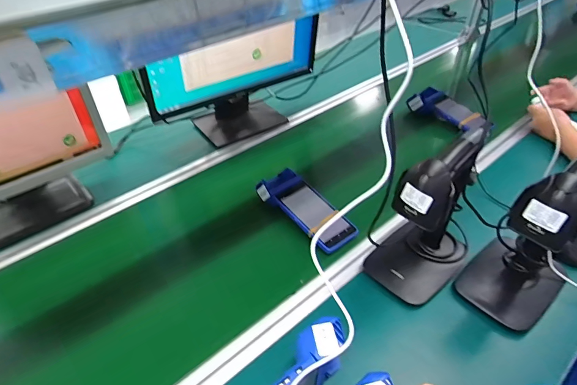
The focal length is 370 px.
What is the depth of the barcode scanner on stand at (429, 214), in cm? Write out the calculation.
Edges: (485, 121), (407, 304)
True size ≈ 30.2 cm
Size in the image = √((485 - 407)² + (304 - 121)²) = 199 px
Distance from the camera = focal length · true size / size in the image = 370 · 30.2 / 199 = 56.2 cm
